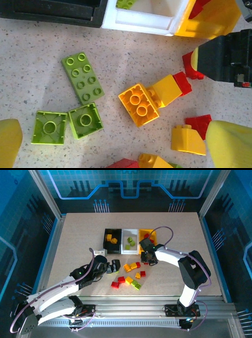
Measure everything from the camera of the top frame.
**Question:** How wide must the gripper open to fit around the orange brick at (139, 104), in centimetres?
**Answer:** About 3 centimetres across.

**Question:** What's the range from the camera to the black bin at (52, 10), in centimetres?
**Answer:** 22 centimetres from the camera.

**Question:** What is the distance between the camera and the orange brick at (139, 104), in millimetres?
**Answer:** It's about 242 millimetres away.

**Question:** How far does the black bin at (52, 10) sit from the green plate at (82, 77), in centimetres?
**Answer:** 9 centimetres or so.

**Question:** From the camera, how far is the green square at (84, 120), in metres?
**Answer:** It's about 0.21 metres away.

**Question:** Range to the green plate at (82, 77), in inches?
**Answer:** Its depth is about 9 inches.

